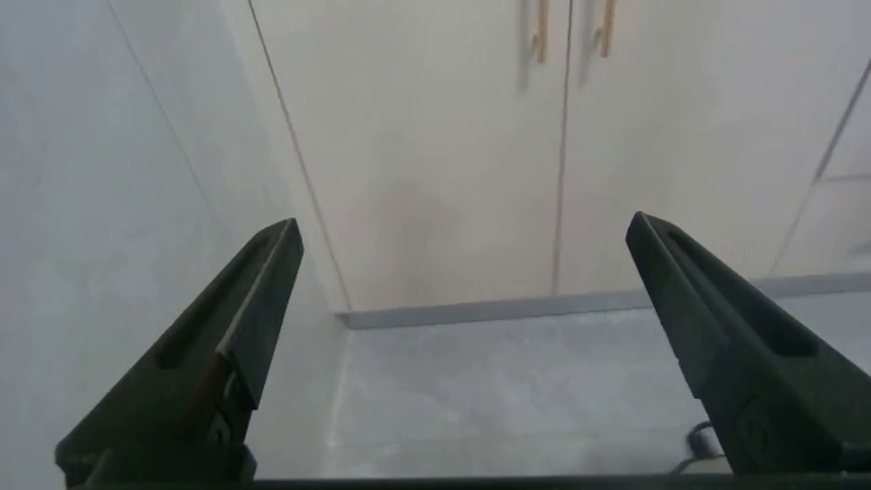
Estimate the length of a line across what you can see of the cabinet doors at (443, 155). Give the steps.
Actual span ≈ 39.3 cm
Edge pixels: (300, 155), (564, 155)
Apparent span = 564 - 300 = 264 px
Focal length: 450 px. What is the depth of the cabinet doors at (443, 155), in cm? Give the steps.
Distance = focal length × actual span / apparent span = 450 × 39.3 / 264 = 67.0 cm
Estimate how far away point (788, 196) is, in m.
0.721
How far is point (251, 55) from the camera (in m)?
0.577
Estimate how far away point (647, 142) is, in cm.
65.7
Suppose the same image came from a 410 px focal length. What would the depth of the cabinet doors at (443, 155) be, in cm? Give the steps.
Distance = focal length × actual span / apparent span = 410 × 39.3 / 264 = 61.0 cm
